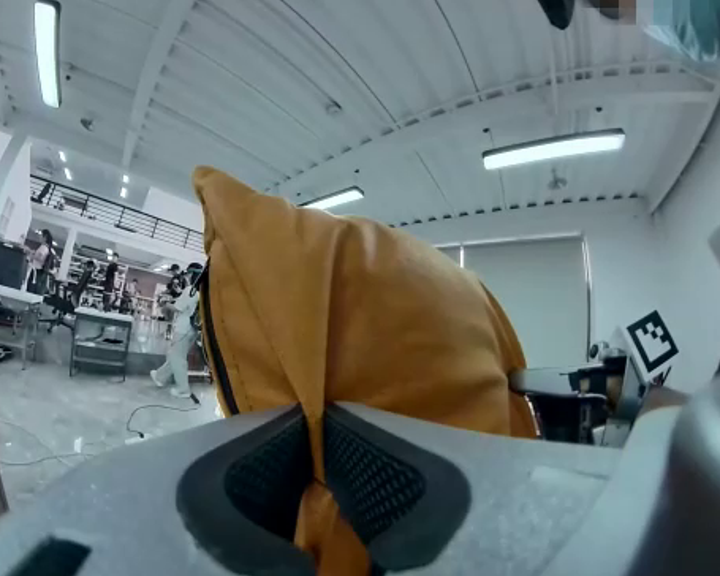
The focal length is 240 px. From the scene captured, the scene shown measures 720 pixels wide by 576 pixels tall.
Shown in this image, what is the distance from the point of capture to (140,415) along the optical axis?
4.715ft

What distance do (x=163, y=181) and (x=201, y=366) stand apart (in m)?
2.747

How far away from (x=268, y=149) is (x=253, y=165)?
1.291 ft

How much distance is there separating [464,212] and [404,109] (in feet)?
6.735

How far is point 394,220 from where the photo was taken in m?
3.911

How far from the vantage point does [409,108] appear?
1.759 m

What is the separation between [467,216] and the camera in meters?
3.564

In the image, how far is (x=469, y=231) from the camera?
11.641 ft

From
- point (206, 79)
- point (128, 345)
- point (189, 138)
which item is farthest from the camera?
point (128, 345)

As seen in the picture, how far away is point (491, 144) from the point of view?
2.035 metres

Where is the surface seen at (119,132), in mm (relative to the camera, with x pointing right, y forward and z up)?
(-2687, 1587, 1866)

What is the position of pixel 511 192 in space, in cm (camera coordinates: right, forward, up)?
(194.7, 275.0, 117.4)

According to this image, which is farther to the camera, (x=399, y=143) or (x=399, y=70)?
(x=399, y=143)

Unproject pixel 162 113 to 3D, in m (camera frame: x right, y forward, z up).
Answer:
(-1.891, 1.542, 1.798)

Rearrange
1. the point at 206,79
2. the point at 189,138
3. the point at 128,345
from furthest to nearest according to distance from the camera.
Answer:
the point at 128,345 → the point at 189,138 → the point at 206,79

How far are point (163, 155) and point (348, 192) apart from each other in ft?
8.075

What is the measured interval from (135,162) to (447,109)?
367.6cm

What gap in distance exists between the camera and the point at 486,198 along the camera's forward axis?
2.977 m

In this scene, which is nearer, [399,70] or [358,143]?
[399,70]

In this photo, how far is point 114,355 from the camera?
6.403 feet

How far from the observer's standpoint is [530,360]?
2.943 meters

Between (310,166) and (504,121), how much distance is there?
205.2 cm

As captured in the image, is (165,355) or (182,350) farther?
(165,355)
